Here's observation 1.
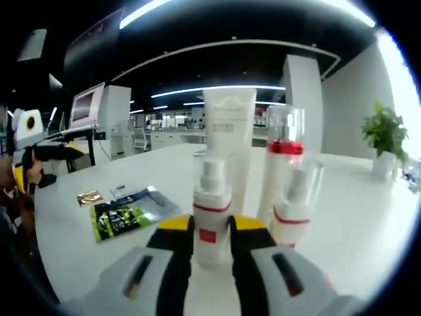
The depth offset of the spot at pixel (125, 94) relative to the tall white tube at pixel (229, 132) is 3.62 m.
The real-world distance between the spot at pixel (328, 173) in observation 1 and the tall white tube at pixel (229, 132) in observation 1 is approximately 0.52 m.
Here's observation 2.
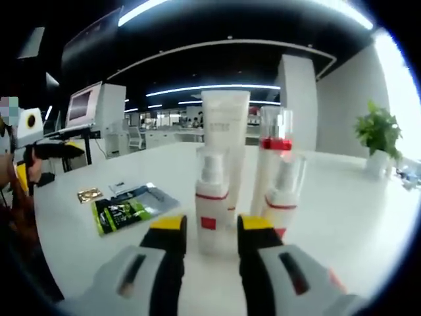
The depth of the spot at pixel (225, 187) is 0.12 m.
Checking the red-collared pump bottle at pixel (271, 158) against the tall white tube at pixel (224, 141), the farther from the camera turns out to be the tall white tube.
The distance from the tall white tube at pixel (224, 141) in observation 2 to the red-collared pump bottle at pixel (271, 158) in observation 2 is 0.06 m.
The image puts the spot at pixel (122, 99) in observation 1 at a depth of 3.70 m.
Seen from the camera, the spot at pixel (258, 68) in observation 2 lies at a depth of 2.98 m.
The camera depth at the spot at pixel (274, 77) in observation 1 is 3.25 m.
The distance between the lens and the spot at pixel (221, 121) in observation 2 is 0.16 m.
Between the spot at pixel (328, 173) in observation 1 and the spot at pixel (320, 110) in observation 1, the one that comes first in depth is the spot at pixel (328, 173) in observation 1.
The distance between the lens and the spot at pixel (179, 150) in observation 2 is 0.80 m.
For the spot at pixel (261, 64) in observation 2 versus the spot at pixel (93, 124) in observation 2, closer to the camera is the spot at pixel (93, 124) in observation 2.
